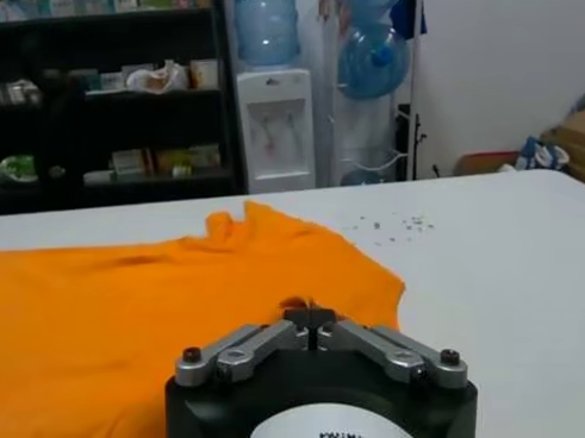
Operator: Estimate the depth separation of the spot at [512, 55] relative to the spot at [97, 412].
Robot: 1.64 metres more distance.
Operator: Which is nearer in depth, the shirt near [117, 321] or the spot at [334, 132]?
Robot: Pretty sure it's the shirt near [117, 321].
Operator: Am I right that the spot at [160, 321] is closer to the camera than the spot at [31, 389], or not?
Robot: No
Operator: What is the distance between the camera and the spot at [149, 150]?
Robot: Around 1.91 metres.
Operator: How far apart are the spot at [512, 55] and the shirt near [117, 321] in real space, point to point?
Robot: Approximately 2.19 metres.
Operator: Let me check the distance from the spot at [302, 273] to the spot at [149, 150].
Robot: Roughly 1.69 metres.
